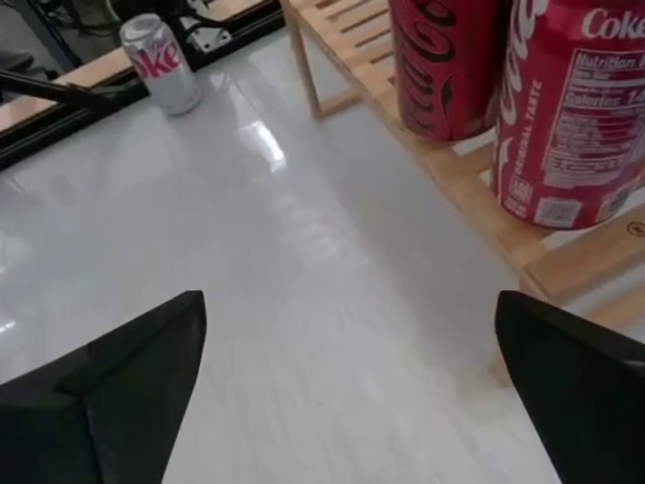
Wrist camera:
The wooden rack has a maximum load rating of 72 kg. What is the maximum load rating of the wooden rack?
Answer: The maximum load rating of the wooden rack is 72 kg.
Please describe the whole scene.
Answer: A pair of black gripper fingers extends over a shiny white surface. On the right, two red Coke cans stand on a slatted wooden rack, while a silver can with red lettering stands at the upper left. Black framing and cables are visible behind the silver can.
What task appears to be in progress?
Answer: The gripper appears to be handling beverage cans around a wooden rack.
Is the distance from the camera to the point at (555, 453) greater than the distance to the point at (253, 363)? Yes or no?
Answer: No
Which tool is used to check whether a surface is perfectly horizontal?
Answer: A spirit level
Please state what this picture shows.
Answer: The picture shows a gripper's dark fingers above a glossy white surface, with two red cola cans on a slatted wooden rack and a silver can farther away.
